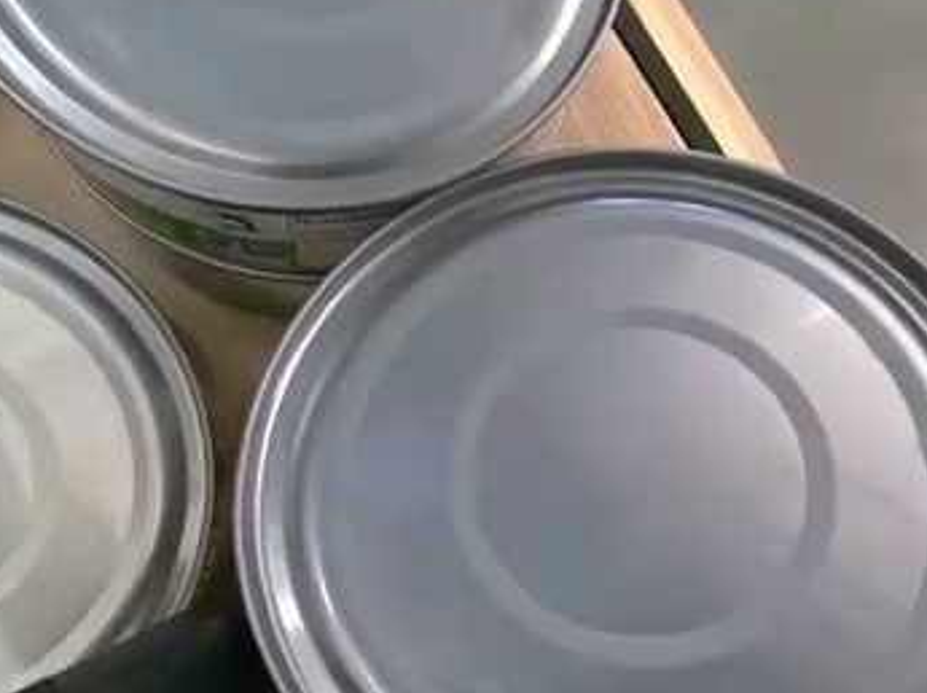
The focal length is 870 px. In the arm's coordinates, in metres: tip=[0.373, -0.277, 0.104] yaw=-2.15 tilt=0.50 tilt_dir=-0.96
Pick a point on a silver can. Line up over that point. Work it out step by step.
Silver can: at (638, 514)
Where the gripper would land: (634, 598)
Offset right in the picture ≈ -0.004 m
Offset up in the picture ≈ 0.010 m
Picture right, in the arm's axes = (cos(yaw), sin(yaw)) = (cos(-2.15), sin(-2.15)) = (-0.547, -0.837)
Picture up, in the arm's axes = (-sin(yaw), cos(yaw)) = (0.837, -0.547)
Move = offset right × picture right + offset up × picture up = -0.004 × (-0.547, -0.837) + 0.010 × (0.837, -0.547) = (0.011, -0.002) m
New position = tip + move = (0.373, -0.277) + (0.011, -0.002) = (0.384, -0.279) m
Length of the move = √(0.011² + (-0.002)²) = 0.011 m
Lined up before moving (within 0.02 m)? 0.011 < 0.02, so yes
